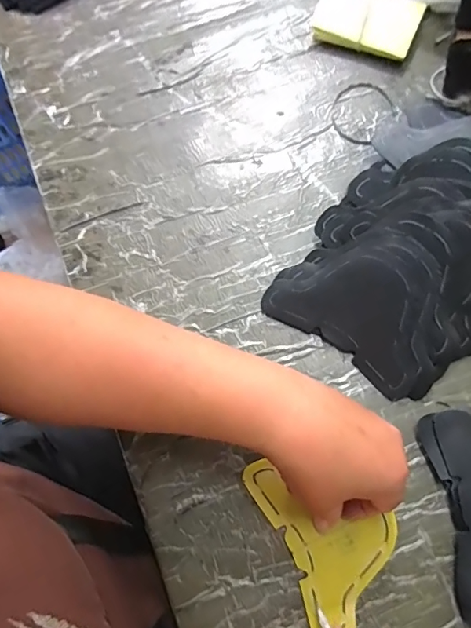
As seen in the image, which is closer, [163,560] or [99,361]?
[99,361]

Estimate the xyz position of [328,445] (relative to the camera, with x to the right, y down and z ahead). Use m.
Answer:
(0.052, 0.074, 0.249)

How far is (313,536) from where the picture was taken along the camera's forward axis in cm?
31.7

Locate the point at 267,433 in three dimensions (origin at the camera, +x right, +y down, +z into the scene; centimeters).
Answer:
(1.8, 6.8, 25.3)

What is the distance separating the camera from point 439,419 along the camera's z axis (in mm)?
331

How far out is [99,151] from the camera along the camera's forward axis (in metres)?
0.435

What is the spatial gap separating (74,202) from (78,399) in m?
0.220

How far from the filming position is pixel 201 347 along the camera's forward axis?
274 millimetres

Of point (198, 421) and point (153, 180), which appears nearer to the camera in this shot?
point (198, 421)

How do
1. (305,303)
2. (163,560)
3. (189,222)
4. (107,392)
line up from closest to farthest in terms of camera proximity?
1. (107,392)
2. (163,560)
3. (305,303)
4. (189,222)

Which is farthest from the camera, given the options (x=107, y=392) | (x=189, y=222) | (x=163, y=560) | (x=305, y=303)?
(x=189, y=222)

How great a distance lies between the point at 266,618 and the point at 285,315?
225 mm

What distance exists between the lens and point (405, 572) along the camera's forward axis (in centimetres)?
30.5

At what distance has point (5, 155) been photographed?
82.4 cm

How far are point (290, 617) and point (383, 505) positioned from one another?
0.354 feet

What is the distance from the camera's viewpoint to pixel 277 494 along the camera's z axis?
1.077 feet

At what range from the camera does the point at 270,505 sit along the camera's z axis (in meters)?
0.327

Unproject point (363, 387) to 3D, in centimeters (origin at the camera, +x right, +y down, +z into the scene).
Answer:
(10.2, 5.9, 35.4)

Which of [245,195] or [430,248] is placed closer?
[430,248]

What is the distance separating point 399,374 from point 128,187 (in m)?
0.280

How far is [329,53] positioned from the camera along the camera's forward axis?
0.456 meters

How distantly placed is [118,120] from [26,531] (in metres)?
0.356

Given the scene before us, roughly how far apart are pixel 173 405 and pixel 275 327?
0.138m
